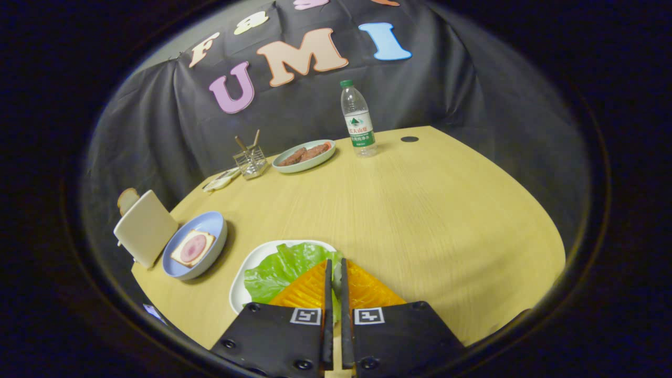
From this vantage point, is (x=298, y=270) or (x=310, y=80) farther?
(x=310, y=80)

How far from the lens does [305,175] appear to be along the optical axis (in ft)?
1.44

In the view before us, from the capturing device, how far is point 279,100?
640mm

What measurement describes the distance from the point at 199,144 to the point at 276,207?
0.93m

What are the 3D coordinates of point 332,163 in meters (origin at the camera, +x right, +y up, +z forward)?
(-0.021, 0.103, 0.464)

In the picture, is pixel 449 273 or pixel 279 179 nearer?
pixel 449 273

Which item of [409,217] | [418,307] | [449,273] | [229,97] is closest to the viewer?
[418,307]

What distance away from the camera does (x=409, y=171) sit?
0.33 m

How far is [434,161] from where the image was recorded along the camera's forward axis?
0.34 meters

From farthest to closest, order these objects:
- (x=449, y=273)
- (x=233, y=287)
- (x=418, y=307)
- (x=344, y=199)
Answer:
(x=344, y=199) → (x=233, y=287) → (x=449, y=273) → (x=418, y=307)

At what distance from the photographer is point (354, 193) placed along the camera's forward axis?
1.031 ft

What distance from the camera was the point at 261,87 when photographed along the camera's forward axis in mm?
593

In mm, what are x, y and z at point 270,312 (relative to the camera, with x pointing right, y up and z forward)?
(-35, -67, 62)

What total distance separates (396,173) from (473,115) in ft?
2.04

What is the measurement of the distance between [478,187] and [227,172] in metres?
0.87

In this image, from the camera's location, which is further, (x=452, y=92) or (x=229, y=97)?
(x=229, y=97)

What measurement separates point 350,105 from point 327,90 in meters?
0.38

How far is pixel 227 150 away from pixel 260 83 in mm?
464

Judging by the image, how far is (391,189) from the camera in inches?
11.67

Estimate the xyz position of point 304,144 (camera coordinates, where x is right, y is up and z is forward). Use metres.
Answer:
(-0.130, 0.214, 0.597)

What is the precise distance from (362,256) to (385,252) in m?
0.03

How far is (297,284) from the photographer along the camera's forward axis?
10.5 cm

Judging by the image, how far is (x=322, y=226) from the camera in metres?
0.26
